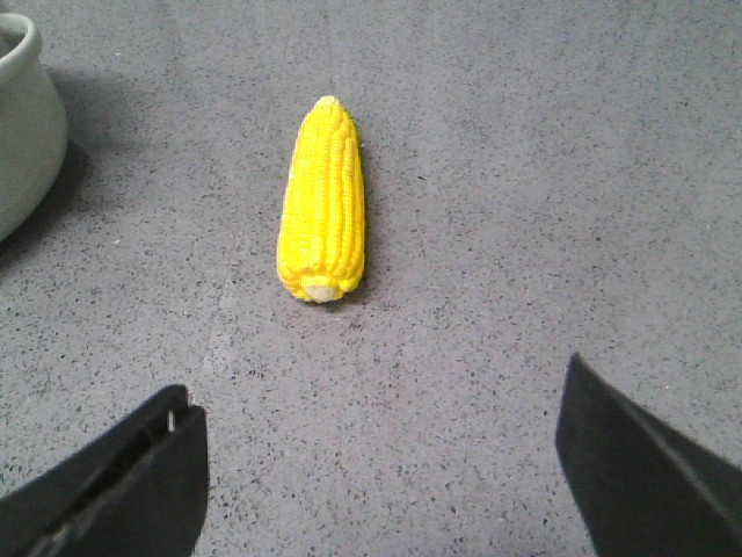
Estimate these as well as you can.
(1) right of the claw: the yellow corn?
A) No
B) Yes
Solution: A
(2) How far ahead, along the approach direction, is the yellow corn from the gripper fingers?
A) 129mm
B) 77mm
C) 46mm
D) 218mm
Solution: D
